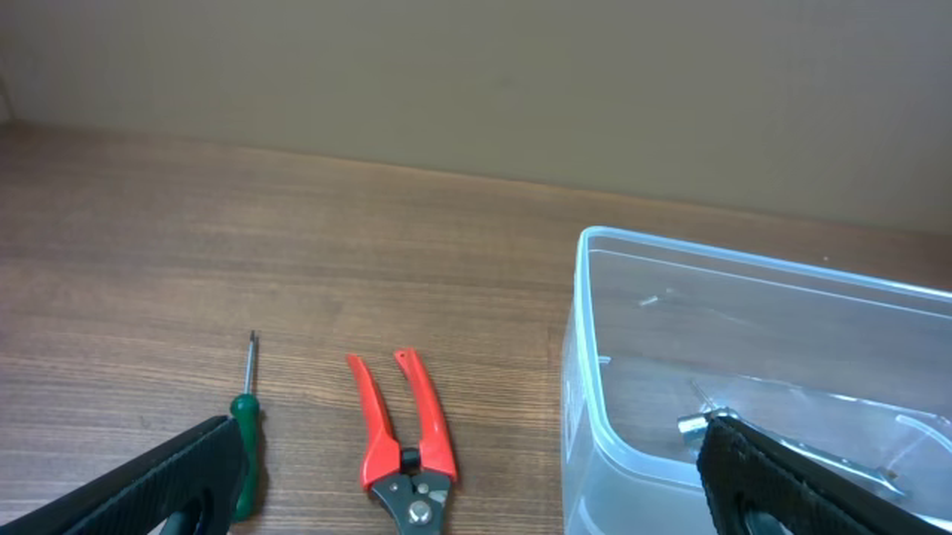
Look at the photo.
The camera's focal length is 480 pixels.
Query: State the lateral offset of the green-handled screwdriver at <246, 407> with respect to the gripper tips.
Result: 13.2 centimeters left
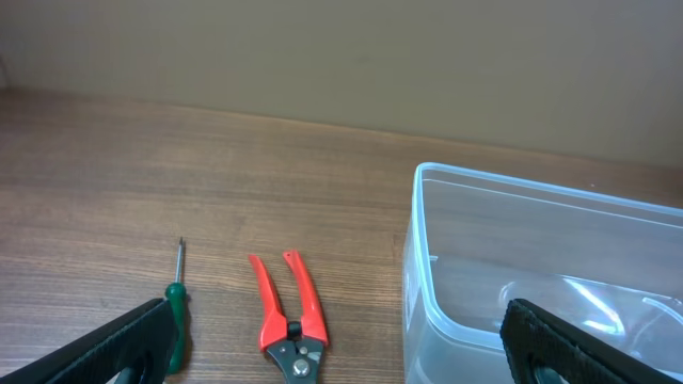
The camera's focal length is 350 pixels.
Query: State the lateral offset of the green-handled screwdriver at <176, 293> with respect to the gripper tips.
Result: 13.2 centimeters left
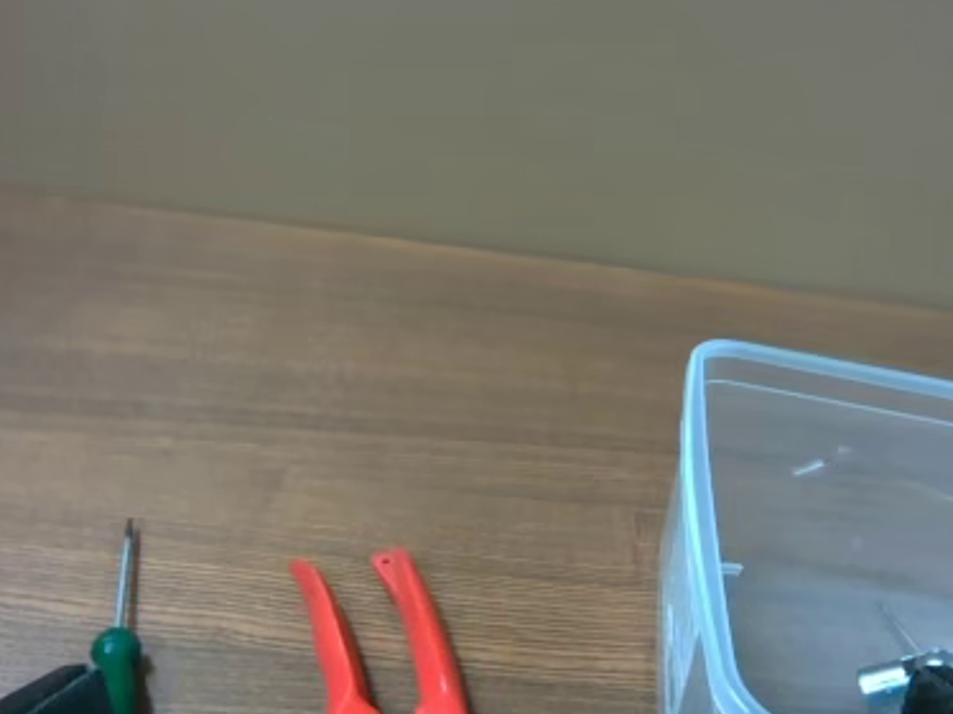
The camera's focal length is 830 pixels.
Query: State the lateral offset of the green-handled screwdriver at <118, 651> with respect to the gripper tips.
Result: 13.1 centimeters left
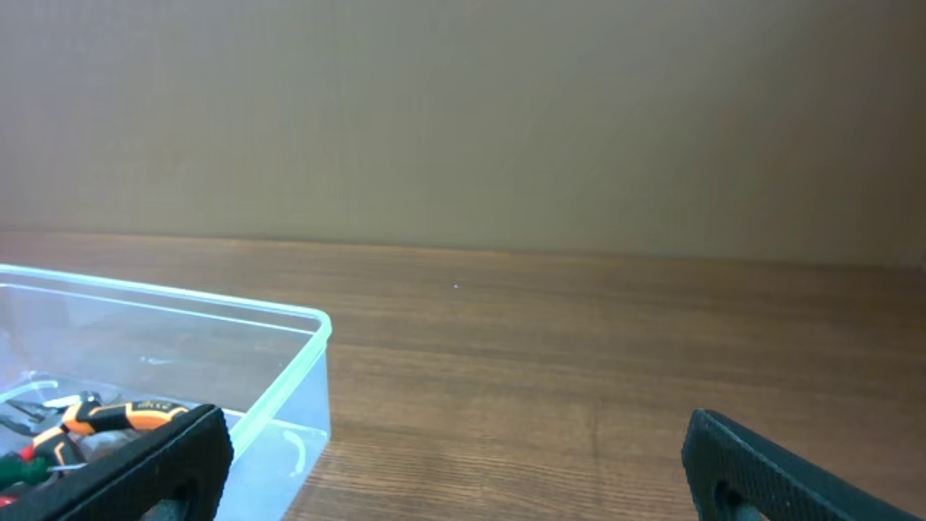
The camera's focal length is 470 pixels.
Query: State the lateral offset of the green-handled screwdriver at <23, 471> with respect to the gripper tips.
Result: 28.2 centimeters left
